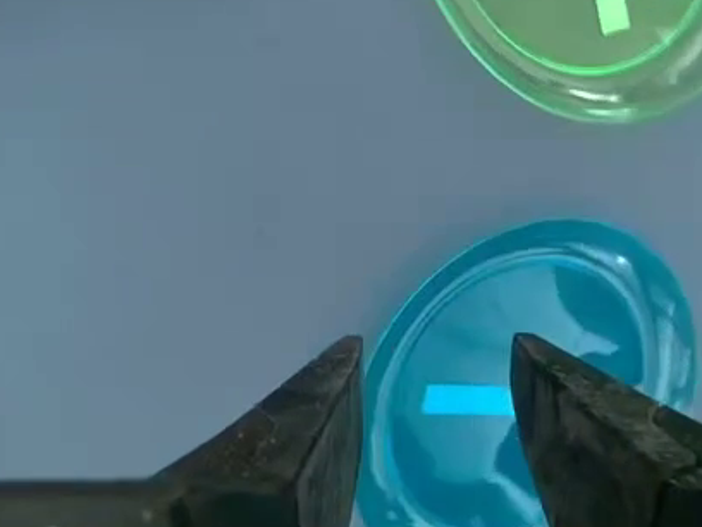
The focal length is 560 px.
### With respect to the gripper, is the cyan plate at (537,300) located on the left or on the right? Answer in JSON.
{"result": "right"}

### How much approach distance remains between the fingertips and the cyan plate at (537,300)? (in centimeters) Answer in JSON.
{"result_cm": 10.3}

